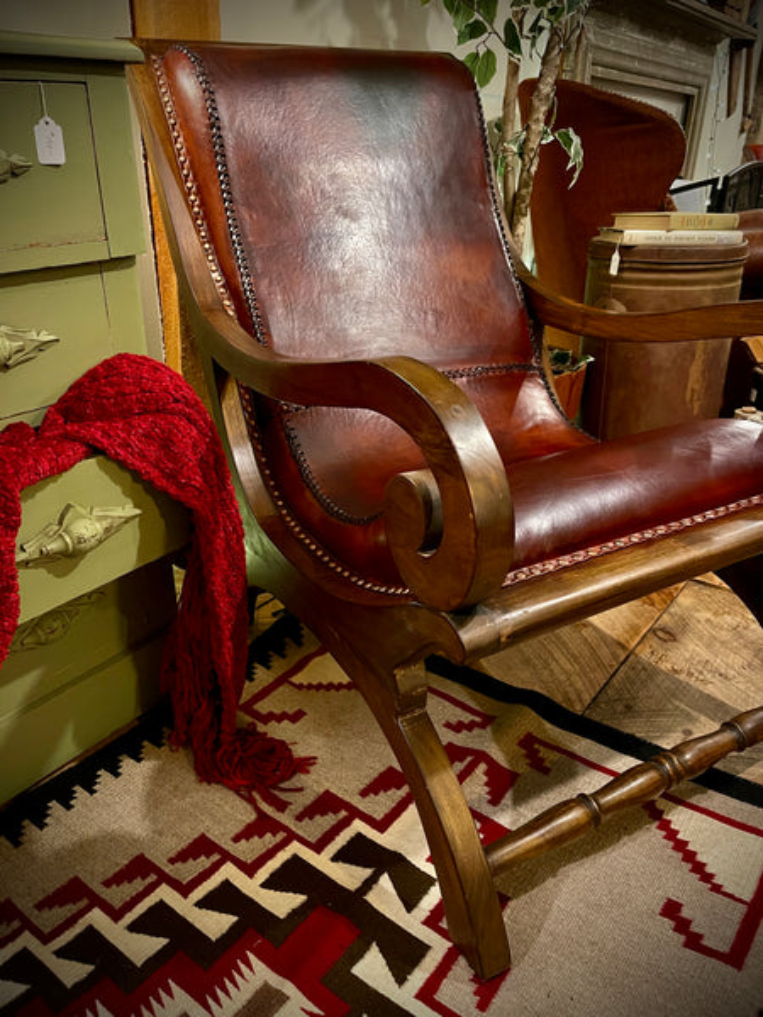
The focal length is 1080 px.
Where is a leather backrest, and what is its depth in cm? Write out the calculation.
Position in the image: (348, 200)
Opposite edges: (189, 44), (528, 360)
Span in pixels = √((528 - 189)² + (360 - 44)²) = 463 px
Physical span ≈ 72.5 cm
Depth = focal length · physical span / span in pixels = 1080 · 72.5 / 463 = 169.1 cm
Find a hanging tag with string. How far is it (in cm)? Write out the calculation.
Position in the image: (48, 136)
Opposite edges: (39, 82), (53, 165)
Span in pixels = √((53 - 39)² + (165 - 82)²) = 84 px
Physical span ≈ 11.1 cm
Depth = focal length · physical span / span in pixels = 1080 · 11.1 / 84 = 142.7 cm
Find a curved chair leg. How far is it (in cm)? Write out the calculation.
Position in the image: (438, 814)
Opposite edges: (377, 665), (499, 973)
Span in pixels = √((499 - 377)² + (973 - 665)²) = 331 px
Physical span ≈ 41.4 cm
Depth = focal length · physical span / span in pixels = 1080 · 41.4 / 331 = 135.1 cm
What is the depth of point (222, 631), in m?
1.580
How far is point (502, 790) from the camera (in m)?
1.627
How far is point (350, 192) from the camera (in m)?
1.691
